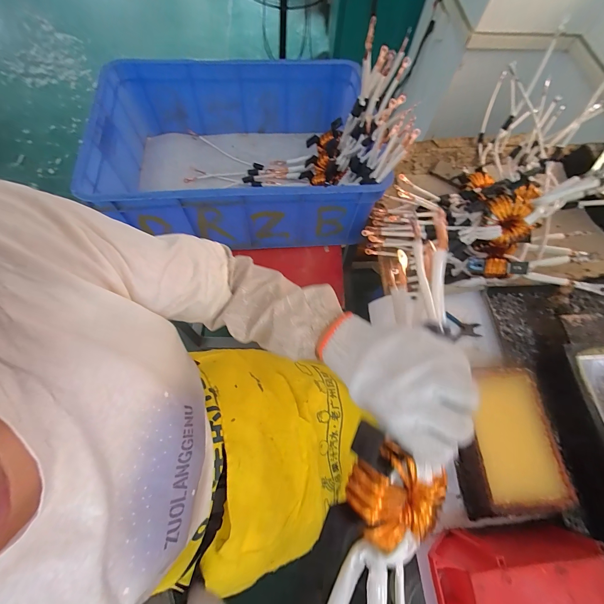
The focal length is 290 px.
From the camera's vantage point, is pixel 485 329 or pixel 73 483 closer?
pixel 73 483

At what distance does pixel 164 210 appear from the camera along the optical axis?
0.583m

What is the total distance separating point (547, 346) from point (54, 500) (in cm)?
74.1

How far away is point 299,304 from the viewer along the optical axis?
31.2 centimetres

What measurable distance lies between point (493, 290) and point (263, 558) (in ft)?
2.107

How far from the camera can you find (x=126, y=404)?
0.753 feet

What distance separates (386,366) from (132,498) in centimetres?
22.6

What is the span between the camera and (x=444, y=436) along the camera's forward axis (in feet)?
0.704

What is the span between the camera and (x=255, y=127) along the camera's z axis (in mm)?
867

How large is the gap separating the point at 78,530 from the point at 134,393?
0.087 m

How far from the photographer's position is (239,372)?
0.476 m

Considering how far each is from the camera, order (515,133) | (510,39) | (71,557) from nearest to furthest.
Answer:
(71,557) → (515,133) → (510,39)

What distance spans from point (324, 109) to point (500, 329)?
699mm

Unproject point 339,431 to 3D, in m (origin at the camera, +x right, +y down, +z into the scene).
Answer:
(0.069, 0.237, 0.533)

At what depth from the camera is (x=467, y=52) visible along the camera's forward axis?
3.469 feet

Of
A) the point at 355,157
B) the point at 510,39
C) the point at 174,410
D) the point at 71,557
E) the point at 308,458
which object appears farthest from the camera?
the point at 510,39

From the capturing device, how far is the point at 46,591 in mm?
168

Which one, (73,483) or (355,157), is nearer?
(73,483)

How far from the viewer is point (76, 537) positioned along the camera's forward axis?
0.183 meters

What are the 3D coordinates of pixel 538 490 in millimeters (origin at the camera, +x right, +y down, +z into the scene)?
(346, 275, 427)

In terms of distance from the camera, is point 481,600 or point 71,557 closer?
point 71,557

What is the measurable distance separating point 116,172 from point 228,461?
690 mm

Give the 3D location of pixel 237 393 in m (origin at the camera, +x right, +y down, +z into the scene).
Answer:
(-0.098, 0.137, 0.439)
